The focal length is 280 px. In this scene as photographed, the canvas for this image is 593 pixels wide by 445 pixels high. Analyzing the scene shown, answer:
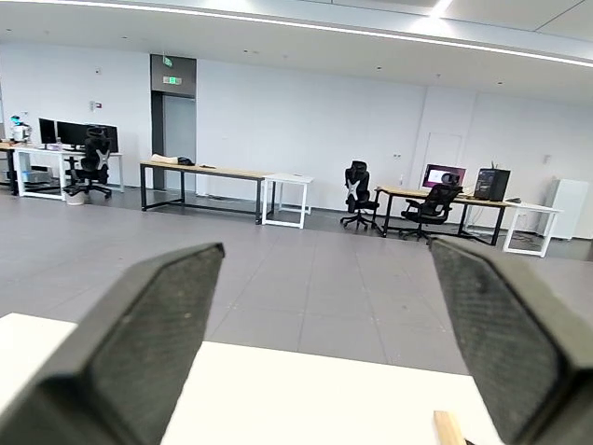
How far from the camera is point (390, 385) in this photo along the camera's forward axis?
0.383 m

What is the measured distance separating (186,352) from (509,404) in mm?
76

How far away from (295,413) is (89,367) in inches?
13.82

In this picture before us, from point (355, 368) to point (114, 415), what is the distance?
16.56 inches

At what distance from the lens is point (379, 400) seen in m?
0.358

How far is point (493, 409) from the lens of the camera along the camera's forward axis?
0.061m

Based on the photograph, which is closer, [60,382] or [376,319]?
[60,382]

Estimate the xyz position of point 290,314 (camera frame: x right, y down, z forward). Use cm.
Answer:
(-3.6, 57.6, 173.1)

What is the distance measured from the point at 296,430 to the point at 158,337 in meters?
0.326

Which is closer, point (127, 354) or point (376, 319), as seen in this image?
point (127, 354)

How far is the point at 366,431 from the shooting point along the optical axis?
315 millimetres

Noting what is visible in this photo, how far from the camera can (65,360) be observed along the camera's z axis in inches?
1.94

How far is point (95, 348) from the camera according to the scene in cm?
5.1

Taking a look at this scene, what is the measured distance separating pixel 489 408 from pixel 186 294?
0.261ft

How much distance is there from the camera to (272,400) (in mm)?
346

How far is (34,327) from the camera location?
0.441 metres

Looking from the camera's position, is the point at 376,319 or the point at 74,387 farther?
the point at 376,319

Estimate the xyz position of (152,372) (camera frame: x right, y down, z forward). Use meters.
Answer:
(-0.031, 0.033, 0.062)

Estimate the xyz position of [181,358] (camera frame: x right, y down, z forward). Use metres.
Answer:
(-0.029, 0.035, 0.072)

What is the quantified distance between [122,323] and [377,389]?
0.410 m

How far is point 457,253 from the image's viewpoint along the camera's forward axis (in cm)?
7.5
